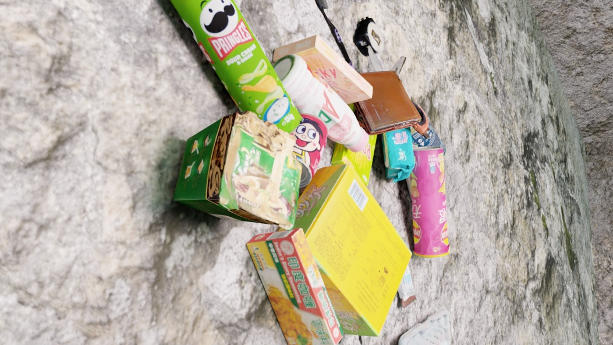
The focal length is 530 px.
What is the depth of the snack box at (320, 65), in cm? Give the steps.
Opposite edges: (279, 46), (371, 98)
Actual size ≈ 16.7 cm
Size in the image = √((371 − 279)² + (98 − 46)²) = 106 px
Distance from the camera = focal length × actual size ÷ size in the image = 530 × 16.7 ÷ 106 = 83.5 cm
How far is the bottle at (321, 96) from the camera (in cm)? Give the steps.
Opposite edges: (277, 60), (363, 149)
Actual size ≈ 19.2 cm
Size in the image = √((363 − 277)² + (149 − 60)²) = 124 px
Distance from the camera = focal length × actual size ÷ size in the image = 530 × 19.2 ÷ 124 = 82.1 cm
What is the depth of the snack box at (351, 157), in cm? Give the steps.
Opposite edges: (376, 134), (366, 185)
Actual size ≈ 9.1 cm
Size in the image = √((376 − 366)² + (185 − 134)²) = 52 px
Distance from the camera = focal length × actual size ÷ size in the image = 530 × 9.1 ÷ 52 = 92.8 cm
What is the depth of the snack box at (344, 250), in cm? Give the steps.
Opposite edges: (316, 172), (385, 319)
Actual size ≈ 24.1 cm
Size in the image = √((385 − 316)² + (319 − 172)²) = 162 px
Distance from the camera = focal length × actual size ÷ size in the image = 530 × 24.1 ÷ 162 = 78.8 cm
